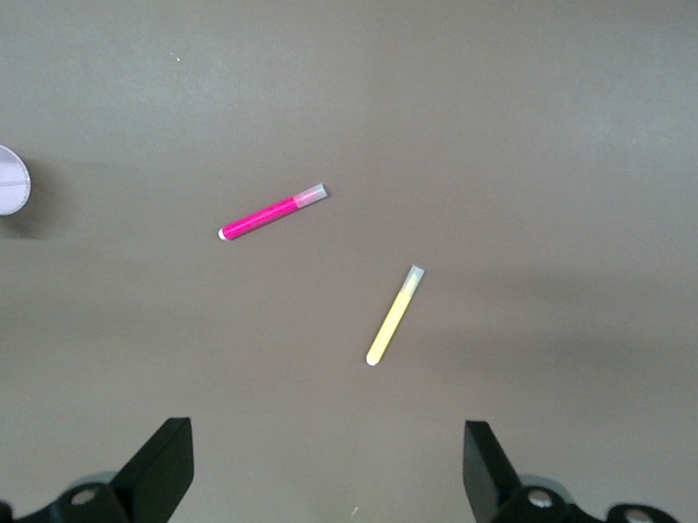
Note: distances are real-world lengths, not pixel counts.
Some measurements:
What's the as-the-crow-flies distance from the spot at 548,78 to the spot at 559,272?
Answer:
217 mm
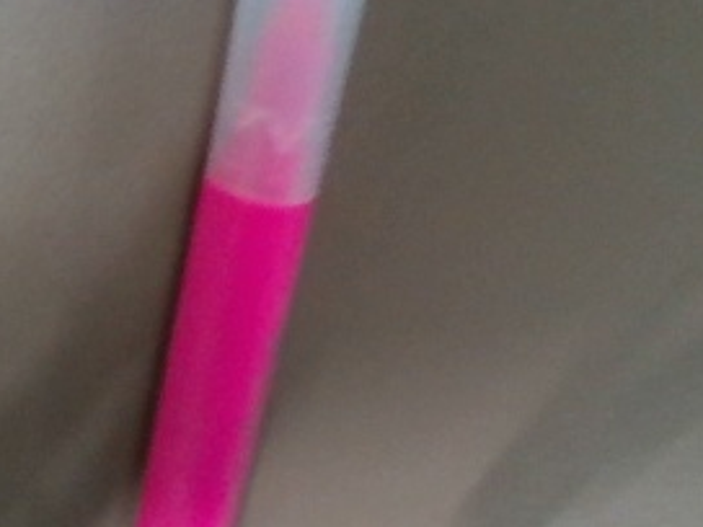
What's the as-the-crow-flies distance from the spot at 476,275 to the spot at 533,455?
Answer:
37 mm
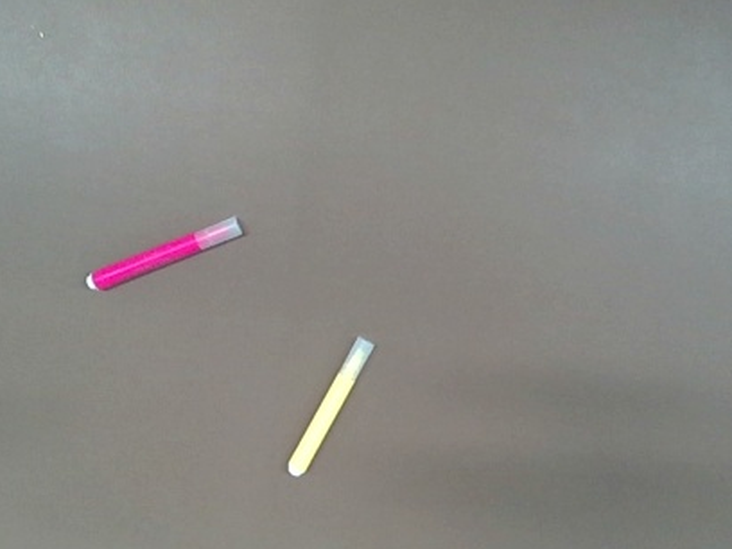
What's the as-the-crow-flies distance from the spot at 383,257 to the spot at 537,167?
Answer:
142 mm
